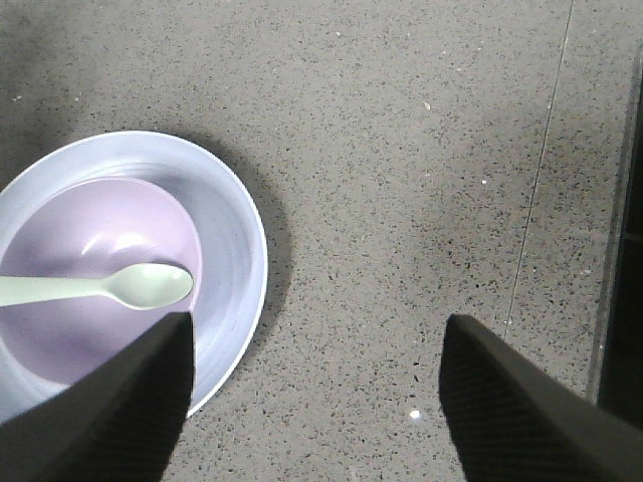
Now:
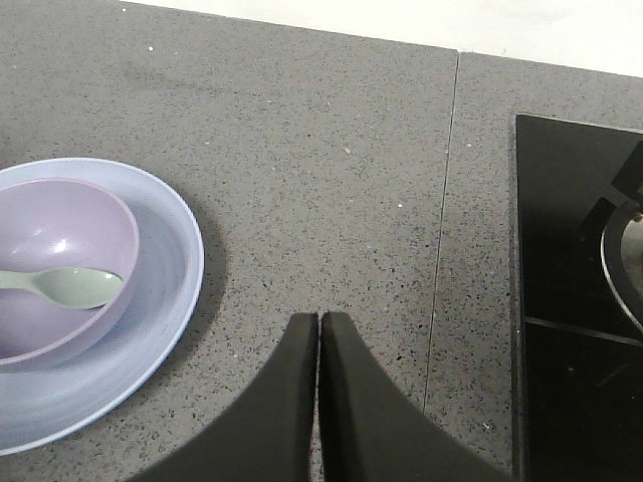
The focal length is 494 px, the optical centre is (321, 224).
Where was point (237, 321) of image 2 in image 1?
[303, 317]
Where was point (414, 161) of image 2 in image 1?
[506, 119]
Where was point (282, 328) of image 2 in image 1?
[348, 328]
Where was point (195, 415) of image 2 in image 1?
[265, 411]
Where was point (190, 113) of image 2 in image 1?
[250, 54]
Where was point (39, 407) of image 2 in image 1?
hidden
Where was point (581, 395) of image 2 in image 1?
out of view
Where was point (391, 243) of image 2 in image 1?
[469, 232]
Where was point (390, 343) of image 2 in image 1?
hidden
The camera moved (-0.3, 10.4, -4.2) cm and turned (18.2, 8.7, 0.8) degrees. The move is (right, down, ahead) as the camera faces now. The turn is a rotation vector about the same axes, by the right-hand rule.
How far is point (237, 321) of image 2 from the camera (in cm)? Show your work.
Match in image 1: (303, 317)
Lens distortion: small
With the camera's turn undone = (303, 317) rotated by (-18.2, -8.7, -0.8) degrees = (222, 501)
Shift in y = 501 - 321 = 180 px
Pixels from centre = 501 - 224 = 277 px
Depth = (focal length * move down - pixels from centre * move ahead) / shift = (494 * 10.4 - 277 * (-4.2)) / 180 = (5137.6 - (-1163.4)) / 180 = 6301 / 180 = 35.0 cm
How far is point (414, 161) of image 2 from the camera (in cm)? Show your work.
Match in image 1: (506, 119)
Lens distortion: small
With the camera's turn undone = (506, 119) rotated by (-18.2, -8.7, -0.8) degrees = (421, 277)
Shift in y = 277 - 161 = 116 px
Pixels from centre = 277 - 224 = 53 px
Depth = (focal length * move down - pixels from centre * move ahead) / shift = (494 * 10.4 - 53 * (-4.2)) / 116 = (5137.6 - (-222.6)) / 116 = 5360.2 / 116 = 46.2 cm
